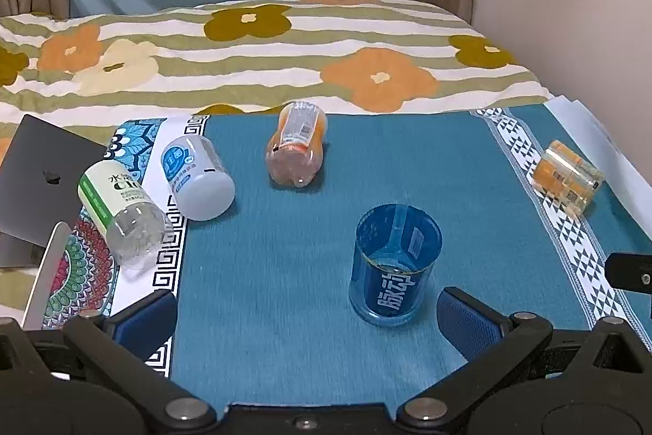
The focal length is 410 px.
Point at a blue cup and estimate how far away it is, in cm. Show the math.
Pixel: (397, 245)
Endpoints: (388, 326), (403, 204)
Size in the image = √((403 - 388)² + (326 - 204)²) = 123 px
Physical size ≈ 10.2 cm
Depth = focal length × physical size / size in the image = 410 × 10.2 / 123 = 34.0 cm
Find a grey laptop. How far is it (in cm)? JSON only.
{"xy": [32, 194], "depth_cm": 58.4}
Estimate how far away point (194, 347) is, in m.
0.315
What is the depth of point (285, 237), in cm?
39.6
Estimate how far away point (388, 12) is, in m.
1.211
